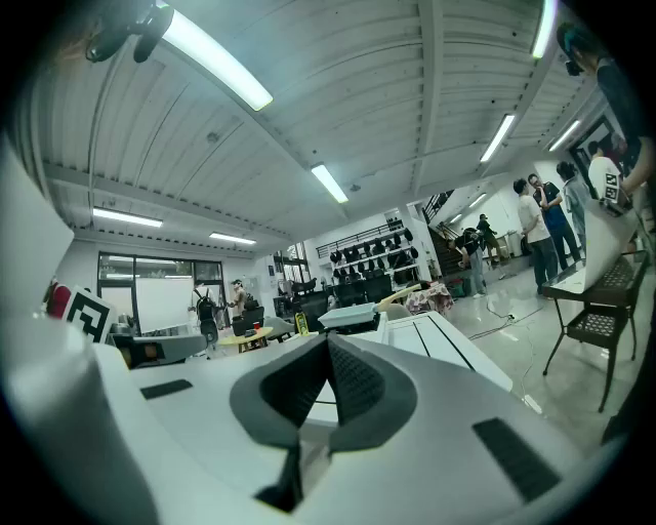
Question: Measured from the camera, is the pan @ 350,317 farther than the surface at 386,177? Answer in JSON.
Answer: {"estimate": false}

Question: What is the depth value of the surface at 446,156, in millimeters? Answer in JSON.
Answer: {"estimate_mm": 2297}

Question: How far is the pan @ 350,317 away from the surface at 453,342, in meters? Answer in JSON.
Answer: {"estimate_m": 0.328}

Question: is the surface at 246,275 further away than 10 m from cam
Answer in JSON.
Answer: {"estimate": false}

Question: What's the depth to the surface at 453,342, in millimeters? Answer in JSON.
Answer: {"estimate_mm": 342}

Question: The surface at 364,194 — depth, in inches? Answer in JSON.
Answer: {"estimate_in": 133.4}

